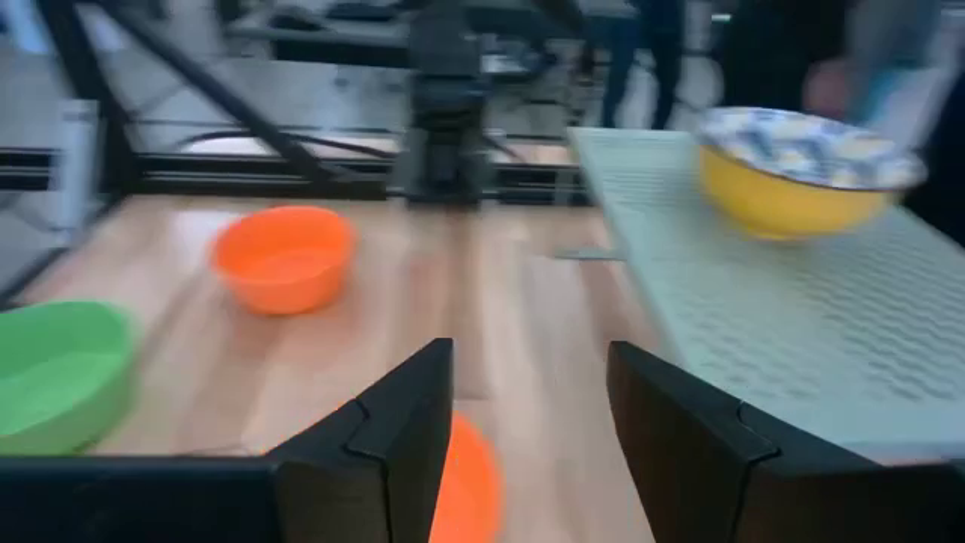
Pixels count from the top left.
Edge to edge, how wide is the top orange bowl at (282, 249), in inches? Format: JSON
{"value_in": 4.4}
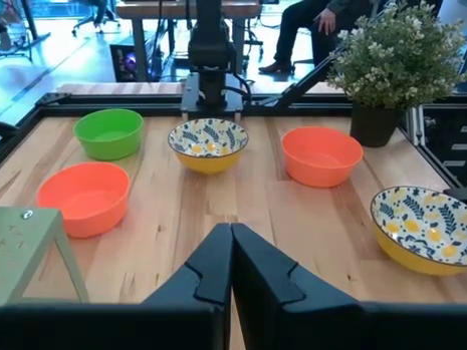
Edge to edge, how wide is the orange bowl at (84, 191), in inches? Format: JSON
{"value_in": 4.6}
